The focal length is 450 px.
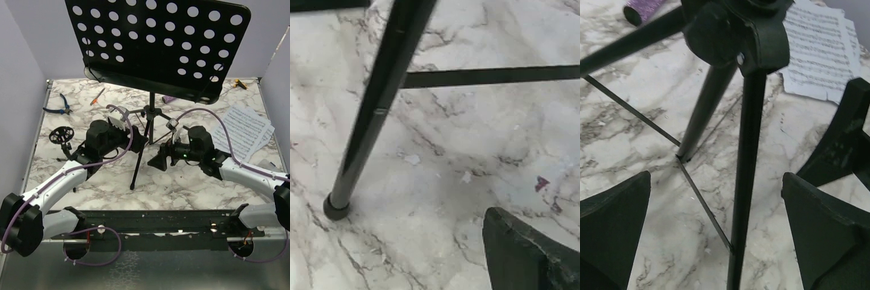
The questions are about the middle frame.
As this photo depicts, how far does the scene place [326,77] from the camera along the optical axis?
0.358 metres

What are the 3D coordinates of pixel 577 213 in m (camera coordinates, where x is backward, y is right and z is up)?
(-0.258, 0.079, -0.038)

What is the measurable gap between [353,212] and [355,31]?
0.148 metres

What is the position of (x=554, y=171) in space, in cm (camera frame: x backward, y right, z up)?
(-27.0, 6.9, -1.6)

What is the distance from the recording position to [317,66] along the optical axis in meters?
0.366

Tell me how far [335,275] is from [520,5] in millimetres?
224

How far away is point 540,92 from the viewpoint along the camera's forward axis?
11.29 inches

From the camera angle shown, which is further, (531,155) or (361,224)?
(361,224)

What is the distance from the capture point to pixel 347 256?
0.305m

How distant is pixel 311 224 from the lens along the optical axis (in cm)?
32.4

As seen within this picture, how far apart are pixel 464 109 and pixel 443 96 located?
0.062 feet

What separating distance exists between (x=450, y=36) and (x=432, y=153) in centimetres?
8.7

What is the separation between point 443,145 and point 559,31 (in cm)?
10.2

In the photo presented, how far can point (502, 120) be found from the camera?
291mm

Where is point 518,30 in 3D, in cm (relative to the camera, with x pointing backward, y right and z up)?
(-30.5, 5.5, 7.6)

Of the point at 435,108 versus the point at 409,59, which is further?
the point at 435,108

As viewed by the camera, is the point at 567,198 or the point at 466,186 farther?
the point at 466,186

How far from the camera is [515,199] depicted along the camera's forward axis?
0.273 meters

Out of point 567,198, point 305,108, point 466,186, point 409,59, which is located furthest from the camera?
point 305,108

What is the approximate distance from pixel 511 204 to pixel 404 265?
79mm

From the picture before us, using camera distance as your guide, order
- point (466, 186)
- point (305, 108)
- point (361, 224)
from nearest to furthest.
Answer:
point (466, 186) < point (361, 224) < point (305, 108)

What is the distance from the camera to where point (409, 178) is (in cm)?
30.4

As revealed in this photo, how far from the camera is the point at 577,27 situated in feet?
0.952
